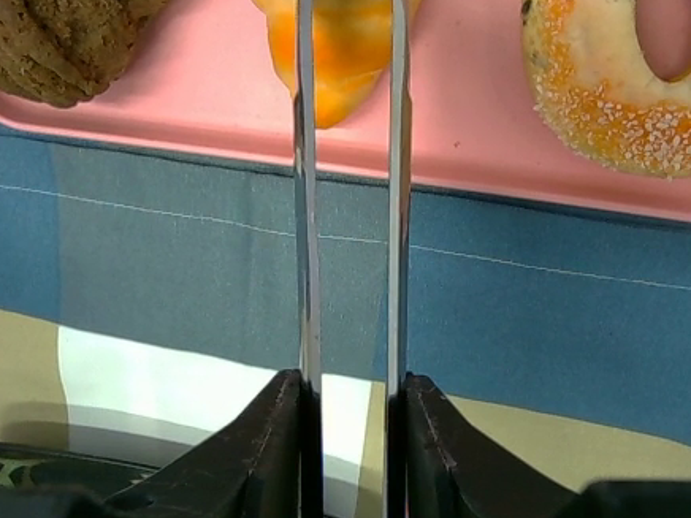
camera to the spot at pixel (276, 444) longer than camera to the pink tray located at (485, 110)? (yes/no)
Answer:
No.
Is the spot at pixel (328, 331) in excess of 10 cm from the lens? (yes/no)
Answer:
Yes.
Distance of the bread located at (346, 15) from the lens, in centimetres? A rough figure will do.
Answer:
It's 18 cm away.
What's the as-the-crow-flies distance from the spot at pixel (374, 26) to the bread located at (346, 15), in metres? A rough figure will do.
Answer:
Around 0.01 m, point to point.
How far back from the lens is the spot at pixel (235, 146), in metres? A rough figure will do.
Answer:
It's 0.23 m away.
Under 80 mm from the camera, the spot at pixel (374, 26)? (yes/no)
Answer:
No.
